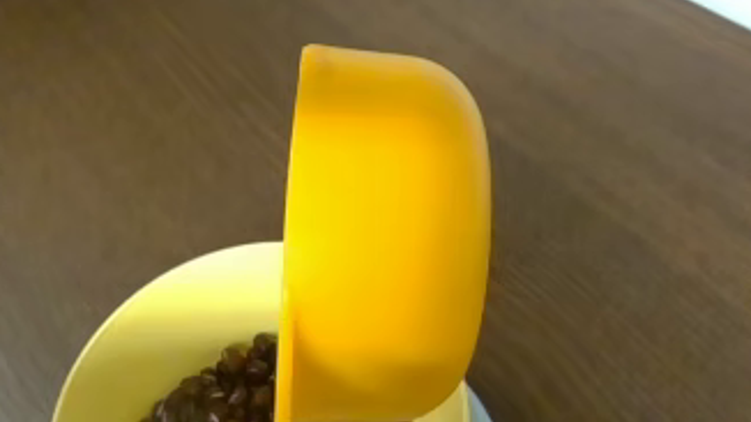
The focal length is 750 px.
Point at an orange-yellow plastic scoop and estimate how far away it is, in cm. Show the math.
Position in the image: (385, 240)
Edge pixels: (284, 237), (486, 248)
Apparent size = √((486 - 284)² + (248 - 237)²) = 202 px
True size ≈ 2.9 cm
Depth = focal length × true size / apparent size = 750 × 2.9 / 202 = 10.8 cm
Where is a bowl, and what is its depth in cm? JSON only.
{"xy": [206, 305], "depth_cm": 25.3}
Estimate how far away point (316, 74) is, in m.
0.110
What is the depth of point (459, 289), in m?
0.103
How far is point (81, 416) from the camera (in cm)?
22.6
